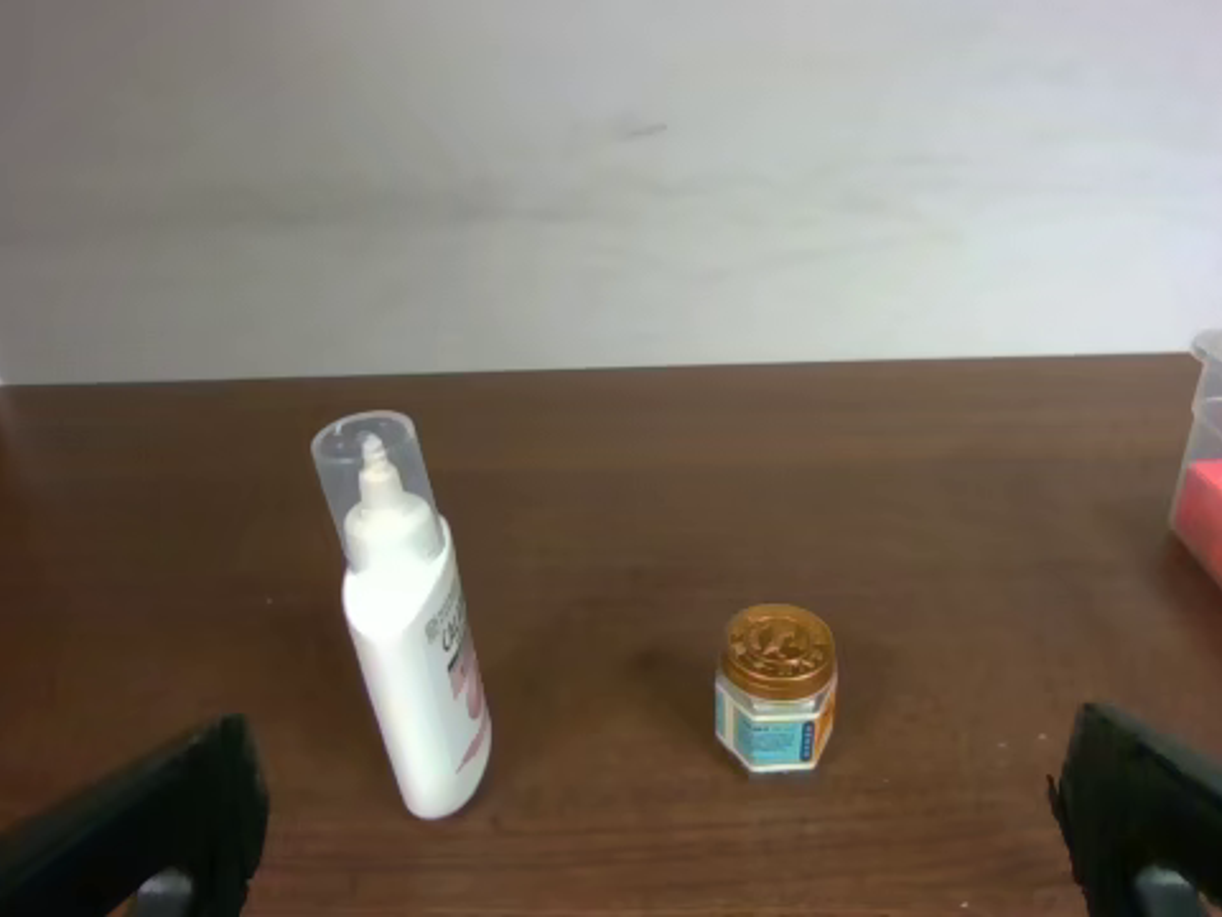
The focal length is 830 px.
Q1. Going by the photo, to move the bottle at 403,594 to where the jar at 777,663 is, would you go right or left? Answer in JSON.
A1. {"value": "right"}

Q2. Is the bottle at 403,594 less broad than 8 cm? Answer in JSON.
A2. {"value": true}

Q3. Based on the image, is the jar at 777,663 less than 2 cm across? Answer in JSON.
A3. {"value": false}

